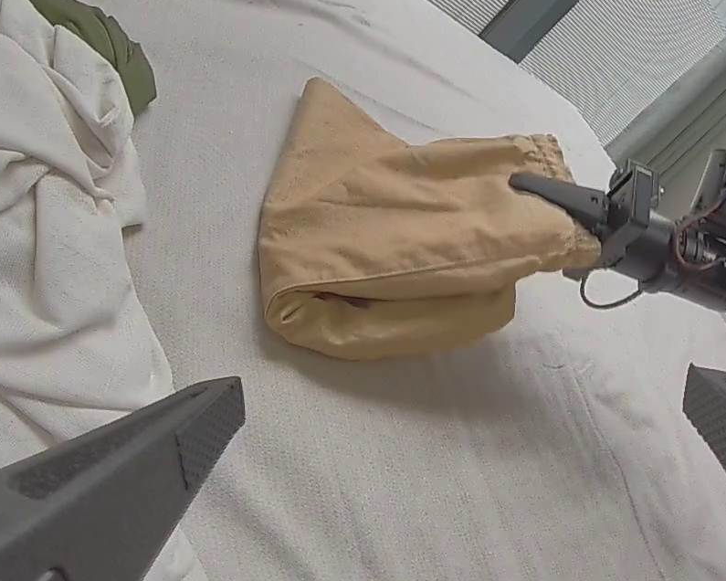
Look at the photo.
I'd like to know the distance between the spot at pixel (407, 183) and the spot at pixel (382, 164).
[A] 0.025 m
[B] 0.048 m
A
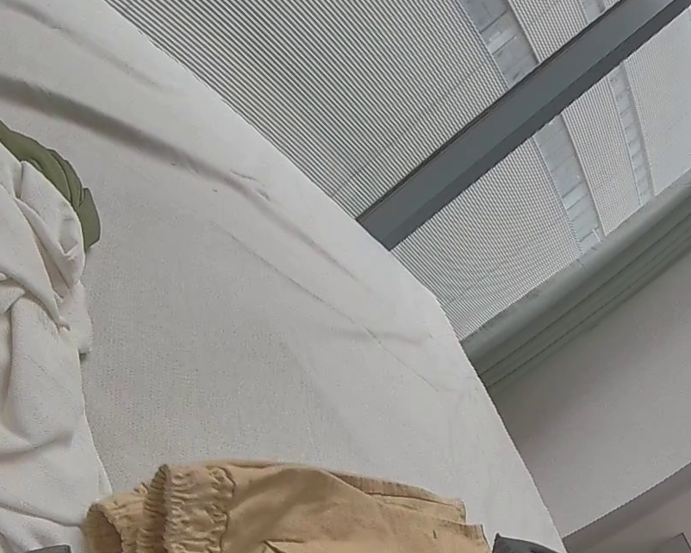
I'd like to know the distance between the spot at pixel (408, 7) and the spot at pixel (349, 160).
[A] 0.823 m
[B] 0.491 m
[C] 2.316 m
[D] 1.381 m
B
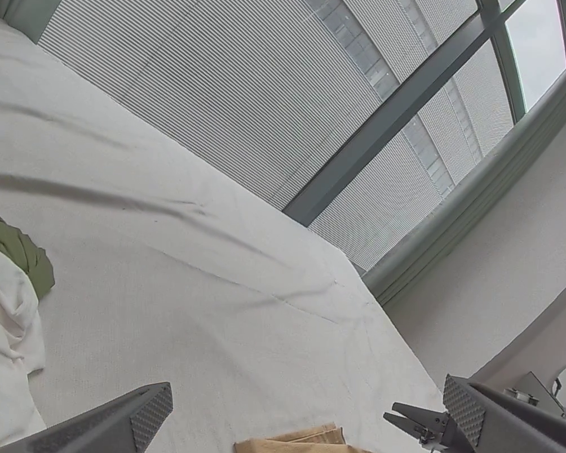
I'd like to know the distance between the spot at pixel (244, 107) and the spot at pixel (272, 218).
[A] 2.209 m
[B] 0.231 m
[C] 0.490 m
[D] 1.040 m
C
